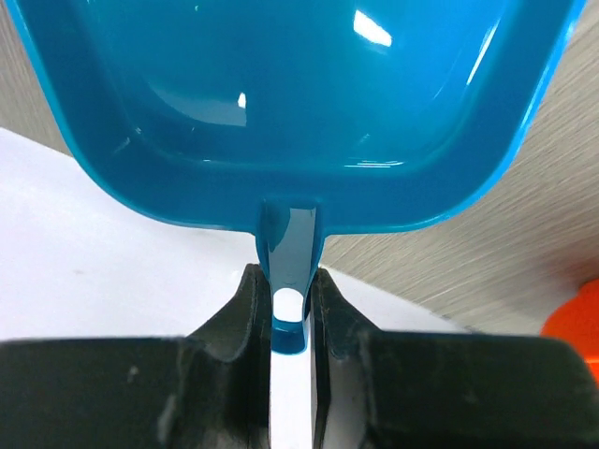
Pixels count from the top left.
**Under 22 inches from the camera, the surface at (230, 246)? Return JSON.**
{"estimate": true}

**Along the optical axis, what's the offset from the surface at (59, 21) to the surface at (37, 151) (inches)? Round it. Return JSON.**
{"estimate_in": 6}

**What's the depth to the surface at (3, 311) (inches)? Round it. Return JSON.**
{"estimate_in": 10}

**Between the surface at (230, 246) and the surface at (389, 60), what's the distance (inches)? Round it. Return JSON.**
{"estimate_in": 10}

**Can you estimate how far the surface at (282, 98) is from the surface at (3, 311) (inches)? Round it. Return JSON.**
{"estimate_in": 10}

**What is the true 3D distance from the surface at (59, 21) to the surface at (388, 178) (inches)? Round it. Return JSON.**
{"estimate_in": 4}

**Work out how far the surface at (389, 60) is from the camera's viewpoint. Measure in inches. Round it. Return JSON.**
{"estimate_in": 4}

